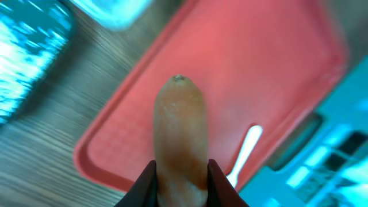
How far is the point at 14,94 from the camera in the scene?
21.0cm

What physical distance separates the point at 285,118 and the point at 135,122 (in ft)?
0.922

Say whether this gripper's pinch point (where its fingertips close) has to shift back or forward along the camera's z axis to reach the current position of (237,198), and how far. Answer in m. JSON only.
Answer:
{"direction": "back", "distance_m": 0.036}

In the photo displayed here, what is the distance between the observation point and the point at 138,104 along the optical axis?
25.9 centimetres

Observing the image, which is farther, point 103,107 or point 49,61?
point 103,107

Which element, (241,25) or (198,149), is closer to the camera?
(198,149)

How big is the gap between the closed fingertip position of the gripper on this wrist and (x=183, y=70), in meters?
0.185

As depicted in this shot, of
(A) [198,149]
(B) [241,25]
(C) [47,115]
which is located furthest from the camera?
(B) [241,25]

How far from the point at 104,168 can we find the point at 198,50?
0.727 ft

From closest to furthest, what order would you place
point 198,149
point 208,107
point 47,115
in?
point 198,149
point 47,115
point 208,107

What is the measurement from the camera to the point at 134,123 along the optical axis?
0.876 ft

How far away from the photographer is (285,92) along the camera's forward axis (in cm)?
33.4

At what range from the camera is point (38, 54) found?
0.203 meters

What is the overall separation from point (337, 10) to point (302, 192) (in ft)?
1.044

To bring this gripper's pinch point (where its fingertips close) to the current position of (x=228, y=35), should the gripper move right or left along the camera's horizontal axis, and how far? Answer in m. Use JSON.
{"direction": "right", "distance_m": 0.065}

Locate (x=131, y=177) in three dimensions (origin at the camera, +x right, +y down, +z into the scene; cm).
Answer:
(-8.4, 11.8, 29.9)

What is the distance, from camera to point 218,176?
0.074 meters

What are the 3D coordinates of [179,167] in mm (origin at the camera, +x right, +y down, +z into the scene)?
(-2, 26, 78)

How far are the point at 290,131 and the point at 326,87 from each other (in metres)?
0.107

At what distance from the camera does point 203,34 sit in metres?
0.252

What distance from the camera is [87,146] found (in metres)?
0.259

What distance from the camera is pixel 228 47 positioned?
0.888 ft

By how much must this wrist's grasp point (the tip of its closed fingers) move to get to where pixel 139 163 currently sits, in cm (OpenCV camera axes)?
(-7.1, 6.0, 19.8)

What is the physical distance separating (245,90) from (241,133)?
0.083 m

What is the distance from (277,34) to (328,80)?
0.154m

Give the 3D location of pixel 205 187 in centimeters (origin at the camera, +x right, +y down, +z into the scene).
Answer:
(0.9, 3.6, 8.1)

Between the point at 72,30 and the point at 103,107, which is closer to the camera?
the point at 72,30
